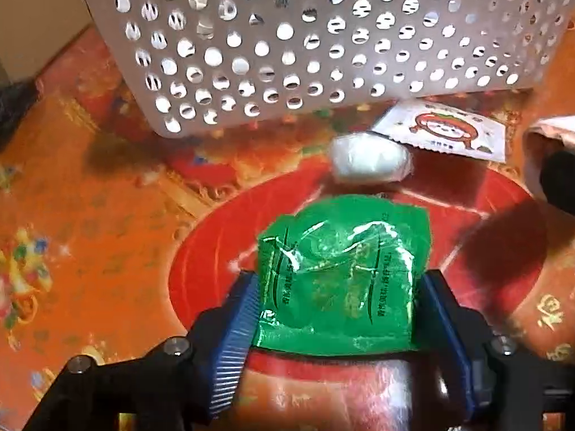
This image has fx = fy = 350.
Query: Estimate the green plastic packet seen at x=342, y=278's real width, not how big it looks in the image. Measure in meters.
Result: 0.057 meters
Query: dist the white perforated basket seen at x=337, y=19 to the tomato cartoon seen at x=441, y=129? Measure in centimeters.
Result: 7.3 centimeters
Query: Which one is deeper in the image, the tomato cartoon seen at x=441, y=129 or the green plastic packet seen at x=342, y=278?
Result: the tomato cartoon
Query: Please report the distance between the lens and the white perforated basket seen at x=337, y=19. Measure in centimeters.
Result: 14.4 centimeters
